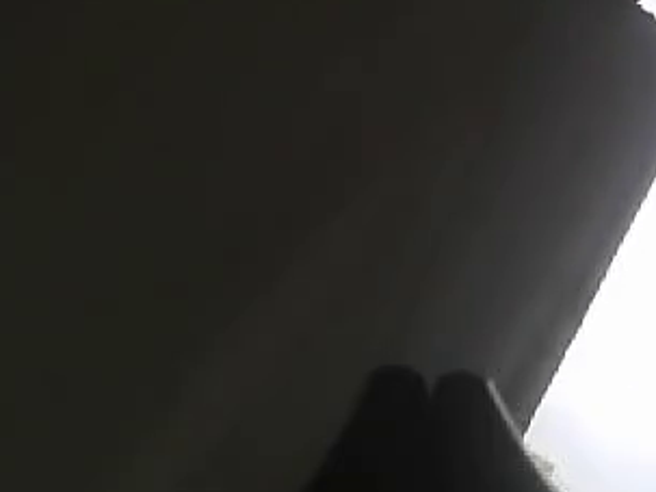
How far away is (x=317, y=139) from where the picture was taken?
0.69m

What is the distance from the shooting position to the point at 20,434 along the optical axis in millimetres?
625

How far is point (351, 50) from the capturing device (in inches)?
27.48

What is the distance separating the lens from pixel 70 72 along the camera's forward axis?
63.6 centimetres

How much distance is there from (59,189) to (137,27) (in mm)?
107

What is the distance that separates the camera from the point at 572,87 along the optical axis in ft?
2.49

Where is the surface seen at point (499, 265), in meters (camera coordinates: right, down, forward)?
(0.118, 0.014, 0.735)

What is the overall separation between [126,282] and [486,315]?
242 millimetres

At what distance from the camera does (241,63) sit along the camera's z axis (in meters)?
0.67

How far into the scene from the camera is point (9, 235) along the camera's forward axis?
62.4 cm

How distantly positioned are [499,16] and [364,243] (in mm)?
191

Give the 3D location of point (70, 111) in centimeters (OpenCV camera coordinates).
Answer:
(-14.9, -7.9, 63.6)

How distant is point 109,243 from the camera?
0.64 metres

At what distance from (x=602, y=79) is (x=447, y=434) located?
2.332 feet

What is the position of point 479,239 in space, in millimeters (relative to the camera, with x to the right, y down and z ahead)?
(104, -4, 730)

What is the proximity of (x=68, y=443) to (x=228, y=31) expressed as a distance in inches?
10.21

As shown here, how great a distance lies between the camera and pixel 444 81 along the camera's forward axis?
0.72 m

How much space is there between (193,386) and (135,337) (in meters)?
0.05
